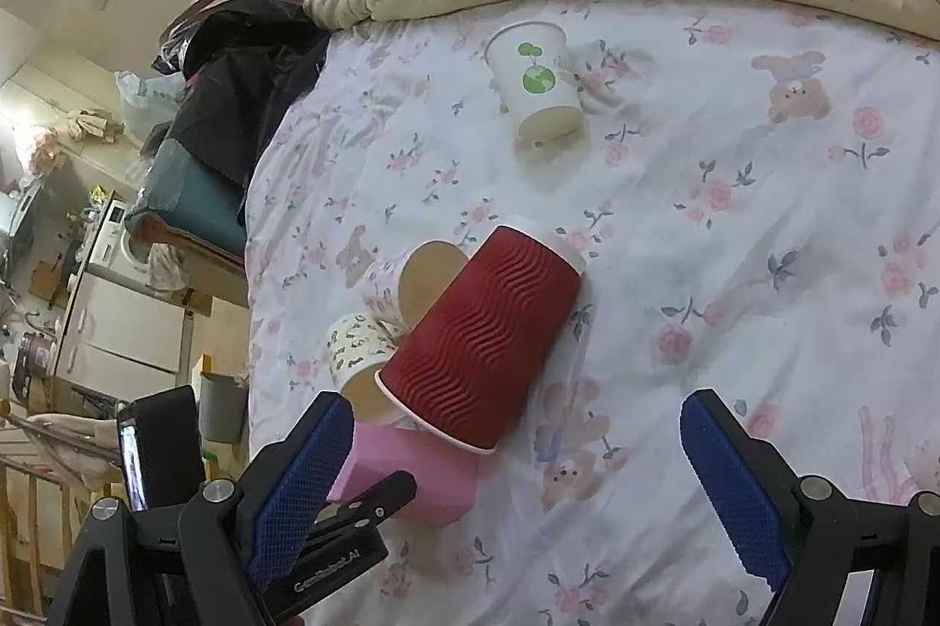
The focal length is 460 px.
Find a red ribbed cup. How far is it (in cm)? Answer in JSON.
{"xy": [462, 373], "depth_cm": 23.8}
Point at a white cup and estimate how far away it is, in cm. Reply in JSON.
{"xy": [528, 59], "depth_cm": 31.9}
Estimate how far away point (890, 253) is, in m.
0.17
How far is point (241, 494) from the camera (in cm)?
7.0
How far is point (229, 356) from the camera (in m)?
1.75
